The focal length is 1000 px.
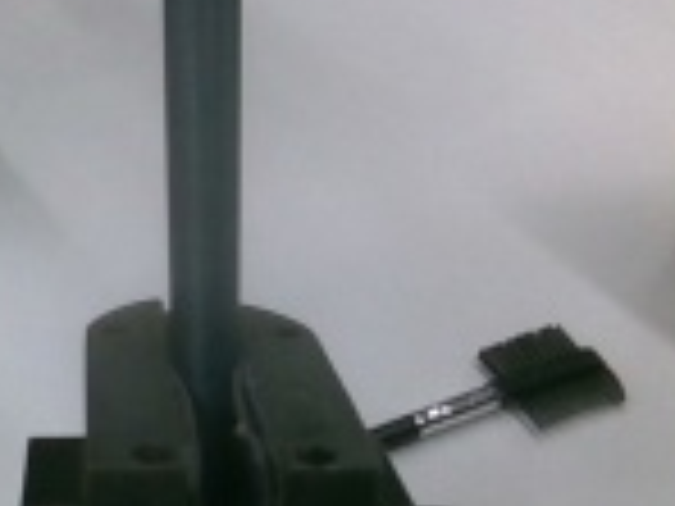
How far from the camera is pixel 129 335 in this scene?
10.2 centimetres

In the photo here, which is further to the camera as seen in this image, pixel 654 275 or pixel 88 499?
pixel 654 275

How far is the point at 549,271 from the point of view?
27.7 cm

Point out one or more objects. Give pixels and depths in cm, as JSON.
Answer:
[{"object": "stick", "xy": [198, 56], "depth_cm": 8.3}]

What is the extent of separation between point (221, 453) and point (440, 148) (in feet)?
0.766

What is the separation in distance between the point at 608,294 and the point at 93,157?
0.501 ft

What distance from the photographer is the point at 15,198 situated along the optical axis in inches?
11.47

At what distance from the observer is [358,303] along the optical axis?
265mm

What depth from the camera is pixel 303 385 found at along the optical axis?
0.294 ft

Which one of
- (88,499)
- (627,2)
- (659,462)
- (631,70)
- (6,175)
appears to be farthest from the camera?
(627,2)

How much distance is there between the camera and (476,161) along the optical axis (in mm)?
311

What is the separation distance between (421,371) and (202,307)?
6.40 inches

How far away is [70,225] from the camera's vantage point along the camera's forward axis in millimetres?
283

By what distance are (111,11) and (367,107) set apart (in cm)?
11.2

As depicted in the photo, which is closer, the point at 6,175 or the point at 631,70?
the point at 6,175

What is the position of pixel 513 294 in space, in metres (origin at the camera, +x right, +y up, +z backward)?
(0.043, -0.011, -0.270)

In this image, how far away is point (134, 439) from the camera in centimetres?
7.8

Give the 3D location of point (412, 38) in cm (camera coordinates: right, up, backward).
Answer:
(2.3, 7.3, -35.9)
